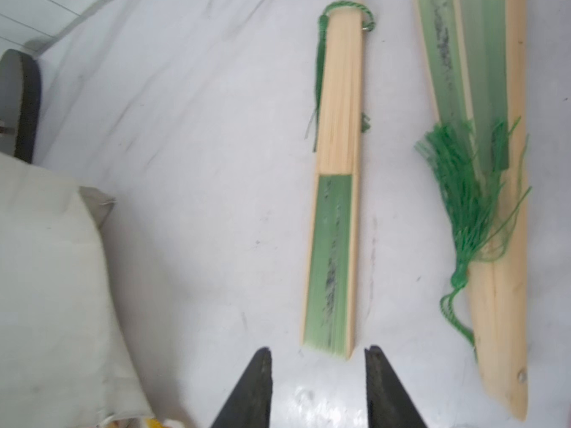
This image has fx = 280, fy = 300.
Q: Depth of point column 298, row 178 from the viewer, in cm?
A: about 20.3 centimetres
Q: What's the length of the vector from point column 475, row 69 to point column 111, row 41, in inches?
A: about 15.3 inches
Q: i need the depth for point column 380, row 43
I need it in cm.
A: about 17.1 centimetres
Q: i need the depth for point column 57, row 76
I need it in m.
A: about 0.419 metres
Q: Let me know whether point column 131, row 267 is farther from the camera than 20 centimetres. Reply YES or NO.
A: YES
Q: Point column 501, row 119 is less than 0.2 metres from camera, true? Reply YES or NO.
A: YES
